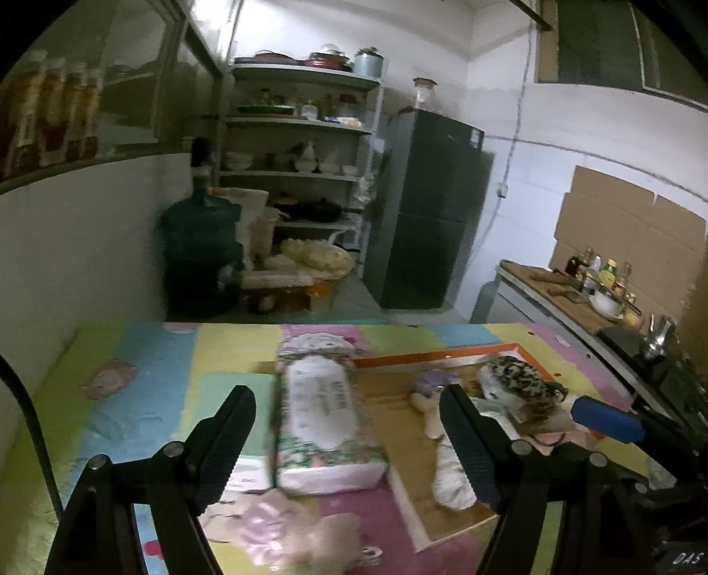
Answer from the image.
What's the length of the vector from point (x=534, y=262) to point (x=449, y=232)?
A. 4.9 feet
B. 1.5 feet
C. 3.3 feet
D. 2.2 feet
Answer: D
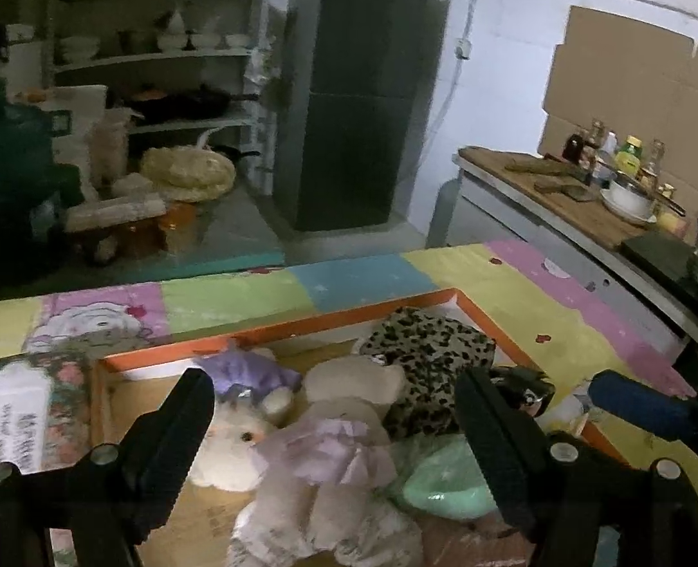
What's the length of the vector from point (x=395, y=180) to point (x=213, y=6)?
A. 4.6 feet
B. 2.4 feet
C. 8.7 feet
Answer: A
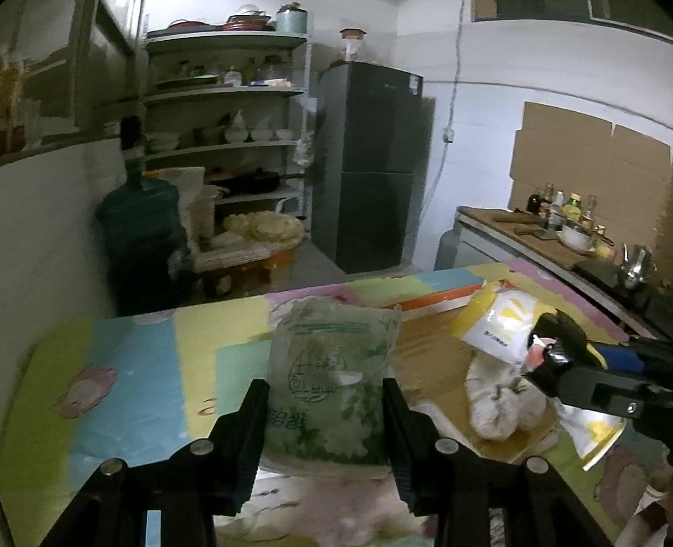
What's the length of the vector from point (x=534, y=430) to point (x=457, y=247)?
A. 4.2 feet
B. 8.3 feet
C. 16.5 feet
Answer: A
